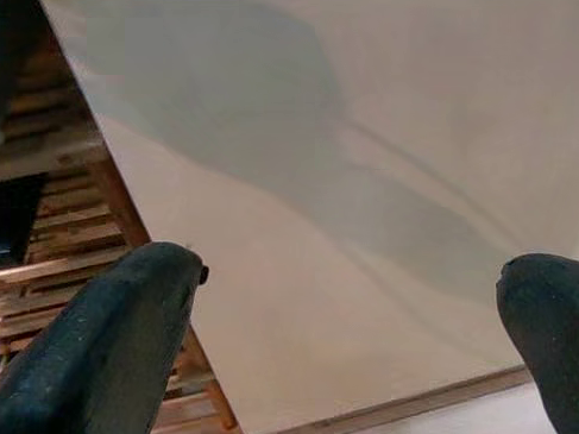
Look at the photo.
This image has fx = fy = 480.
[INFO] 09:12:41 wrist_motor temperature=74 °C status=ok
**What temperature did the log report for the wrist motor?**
74 °C

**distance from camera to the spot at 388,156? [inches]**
14.2

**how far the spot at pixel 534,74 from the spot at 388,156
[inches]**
4.6

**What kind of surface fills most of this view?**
A plain, pale flat surface

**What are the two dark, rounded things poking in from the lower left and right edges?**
They are the fingers of the gripper that the camera is mounted on.

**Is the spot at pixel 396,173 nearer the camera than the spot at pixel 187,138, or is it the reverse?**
spot at pixel 187,138

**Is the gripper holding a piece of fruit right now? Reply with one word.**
No

